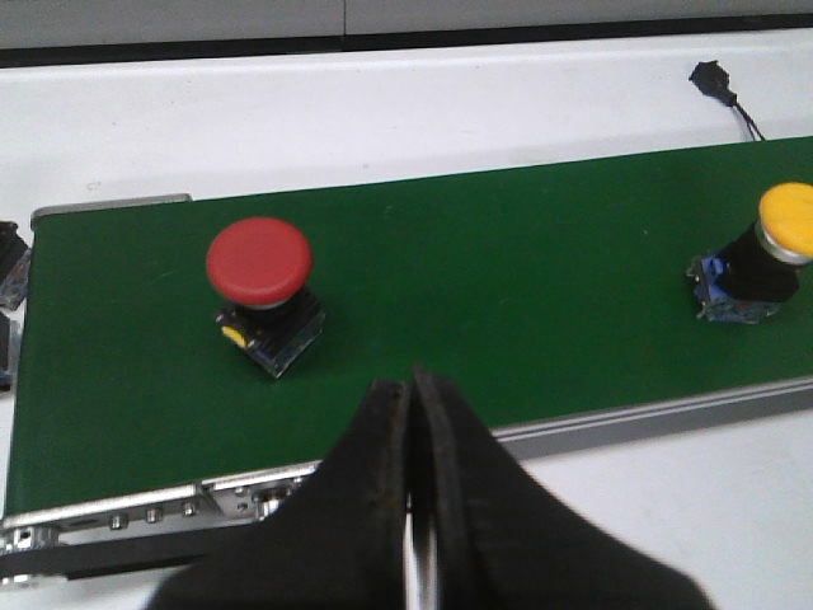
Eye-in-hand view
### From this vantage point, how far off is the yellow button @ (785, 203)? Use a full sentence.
Measured from the camera, the yellow button @ (785, 203) is 26.8cm away.

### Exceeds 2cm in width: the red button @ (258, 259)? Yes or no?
Yes.

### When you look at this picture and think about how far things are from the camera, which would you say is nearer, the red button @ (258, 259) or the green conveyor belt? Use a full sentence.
Checking the red button @ (258, 259) against the green conveyor belt, the one with less depth is the red button.

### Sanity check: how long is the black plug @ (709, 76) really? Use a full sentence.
Lengthwise, the black plug @ (709, 76) comes in at around 4.5cm.

